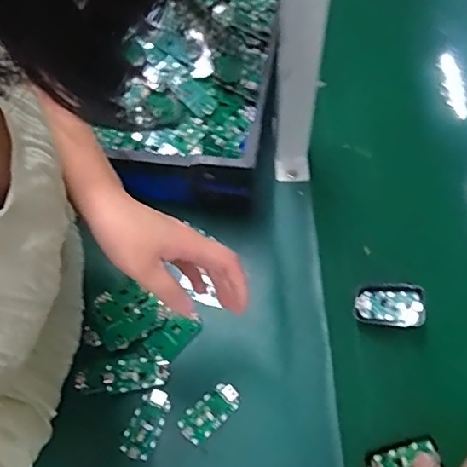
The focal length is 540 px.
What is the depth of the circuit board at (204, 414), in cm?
53.2
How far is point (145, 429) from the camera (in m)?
0.521
